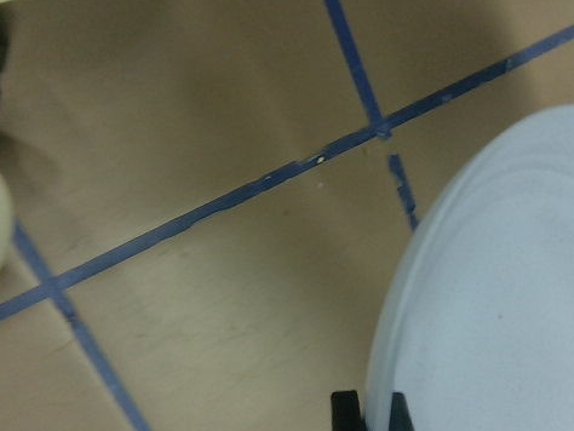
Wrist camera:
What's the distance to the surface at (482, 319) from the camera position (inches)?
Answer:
8.6 in.
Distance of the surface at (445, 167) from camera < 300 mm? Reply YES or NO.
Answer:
NO.
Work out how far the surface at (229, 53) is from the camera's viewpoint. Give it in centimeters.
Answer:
34.1 cm.
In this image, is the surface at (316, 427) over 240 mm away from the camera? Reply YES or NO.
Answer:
YES.
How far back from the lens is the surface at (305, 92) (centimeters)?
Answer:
35.5 cm.
